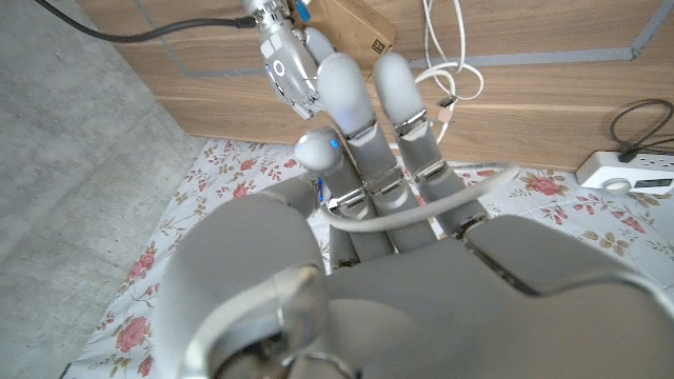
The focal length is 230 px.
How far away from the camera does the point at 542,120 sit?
0.518m

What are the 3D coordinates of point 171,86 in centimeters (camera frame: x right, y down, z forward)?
(-54.1, -33.6, 78.4)

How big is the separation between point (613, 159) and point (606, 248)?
0.610 feet

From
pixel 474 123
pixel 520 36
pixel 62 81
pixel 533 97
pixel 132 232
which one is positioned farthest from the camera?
pixel 132 232

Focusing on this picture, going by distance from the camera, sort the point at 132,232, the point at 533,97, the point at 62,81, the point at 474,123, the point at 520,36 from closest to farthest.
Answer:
the point at 520,36, the point at 533,97, the point at 474,123, the point at 62,81, the point at 132,232

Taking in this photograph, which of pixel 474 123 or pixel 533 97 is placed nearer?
pixel 533 97

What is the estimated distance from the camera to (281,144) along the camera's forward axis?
2.826ft

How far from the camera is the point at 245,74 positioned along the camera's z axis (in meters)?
0.655

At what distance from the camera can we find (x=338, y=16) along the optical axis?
0.420m

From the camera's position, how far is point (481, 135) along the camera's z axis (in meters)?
0.586

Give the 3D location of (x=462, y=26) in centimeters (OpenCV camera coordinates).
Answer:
(23.7, -28.5, 43.0)

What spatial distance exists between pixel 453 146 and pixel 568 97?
8.97 inches

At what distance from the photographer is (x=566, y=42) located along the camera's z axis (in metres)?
0.407

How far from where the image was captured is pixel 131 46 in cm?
70.0

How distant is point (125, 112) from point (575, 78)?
3.949ft

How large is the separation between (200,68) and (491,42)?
28.75 inches

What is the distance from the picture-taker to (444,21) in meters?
0.434

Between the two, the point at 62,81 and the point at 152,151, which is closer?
the point at 62,81

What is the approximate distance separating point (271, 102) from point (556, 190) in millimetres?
785

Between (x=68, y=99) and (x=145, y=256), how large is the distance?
1.517ft

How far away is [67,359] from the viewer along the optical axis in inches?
28.18

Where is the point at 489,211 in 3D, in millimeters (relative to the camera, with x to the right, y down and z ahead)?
(378, 33, 569)

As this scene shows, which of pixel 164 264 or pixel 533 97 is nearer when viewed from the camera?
pixel 533 97
